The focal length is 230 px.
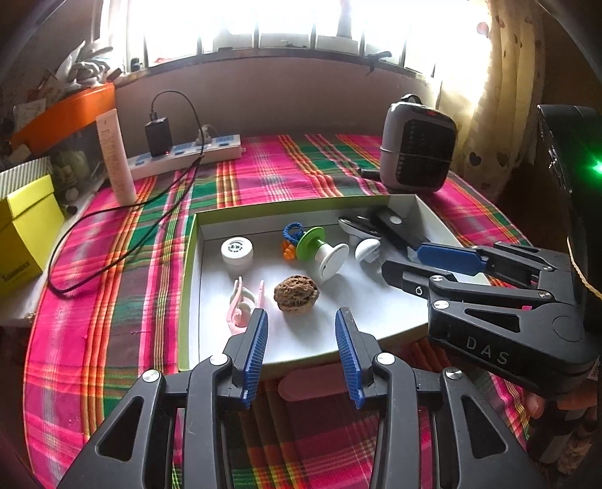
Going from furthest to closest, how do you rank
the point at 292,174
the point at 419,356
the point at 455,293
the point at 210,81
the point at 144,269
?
the point at 210,81 > the point at 292,174 > the point at 144,269 > the point at 419,356 > the point at 455,293

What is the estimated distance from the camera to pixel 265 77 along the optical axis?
0.42 meters

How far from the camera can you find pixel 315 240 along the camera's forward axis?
0.624 ft

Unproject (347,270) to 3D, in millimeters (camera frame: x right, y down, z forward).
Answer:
(40, 13, 201)

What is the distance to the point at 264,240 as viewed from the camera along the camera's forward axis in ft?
0.72

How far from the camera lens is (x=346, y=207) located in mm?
230

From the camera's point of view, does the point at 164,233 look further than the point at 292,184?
No

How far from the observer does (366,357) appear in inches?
3.07

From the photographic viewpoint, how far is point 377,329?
0.16 meters

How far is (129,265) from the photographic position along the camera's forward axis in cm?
19.2

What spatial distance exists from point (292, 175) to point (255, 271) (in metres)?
0.19

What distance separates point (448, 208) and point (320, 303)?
10.43 inches

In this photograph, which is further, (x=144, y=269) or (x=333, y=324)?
(x=144, y=269)

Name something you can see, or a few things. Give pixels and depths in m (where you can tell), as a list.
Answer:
- black remote (395, 229): 0.213 m
- shallow green-rimmed white cardboard tray (189, 263): 0.161 m
- yellow box (22, 240)
- wrinkled brown walnut (295, 292): 0.152 m

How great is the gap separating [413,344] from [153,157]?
1.533 ft

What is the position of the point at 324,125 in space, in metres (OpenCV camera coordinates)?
(0.063, -0.343, 0.540)

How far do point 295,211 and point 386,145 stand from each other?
0.555ft

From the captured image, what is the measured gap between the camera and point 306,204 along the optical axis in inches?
8.59
